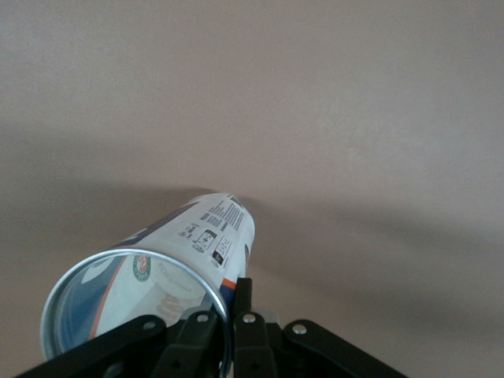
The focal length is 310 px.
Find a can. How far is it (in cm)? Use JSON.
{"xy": [183, 264], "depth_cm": 12.4}
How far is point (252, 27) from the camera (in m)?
0.315
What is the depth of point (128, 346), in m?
0.099
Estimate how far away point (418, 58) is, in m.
0.338
